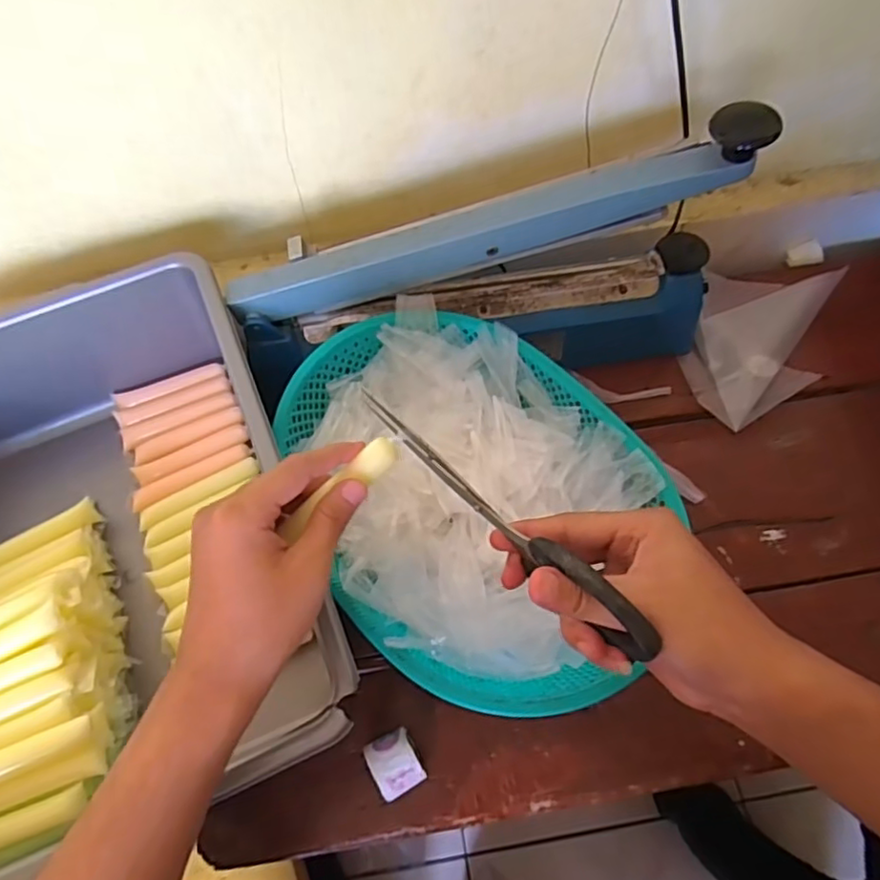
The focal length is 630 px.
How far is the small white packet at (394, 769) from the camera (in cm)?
43.3
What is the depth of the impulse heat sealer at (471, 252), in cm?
49.7
